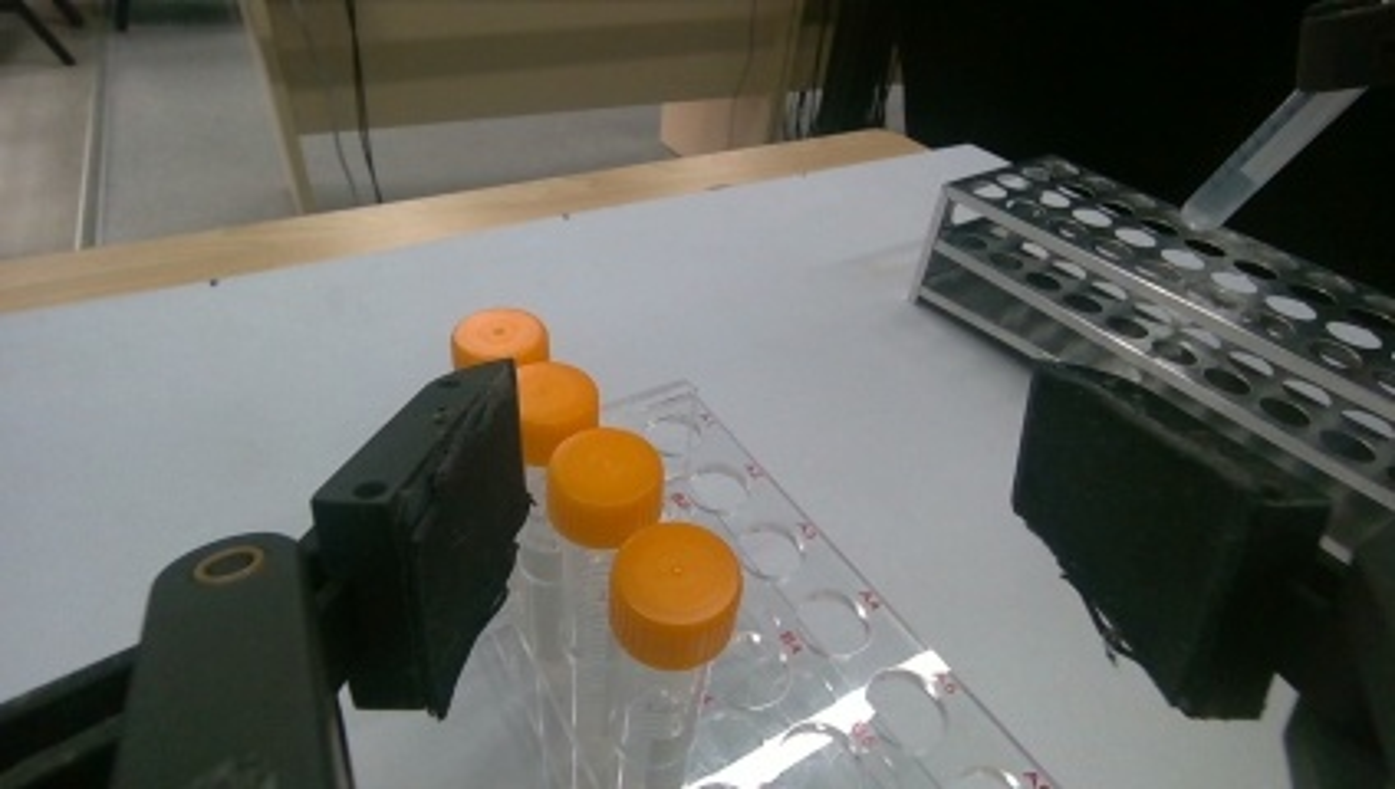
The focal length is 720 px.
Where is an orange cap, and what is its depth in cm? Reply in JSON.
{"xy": [676, 573], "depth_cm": 10.9}
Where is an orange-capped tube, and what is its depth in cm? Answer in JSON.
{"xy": [501, 333], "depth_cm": 15.4}
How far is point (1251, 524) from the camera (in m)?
0.065
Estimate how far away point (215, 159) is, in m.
2.053
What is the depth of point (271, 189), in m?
1.939
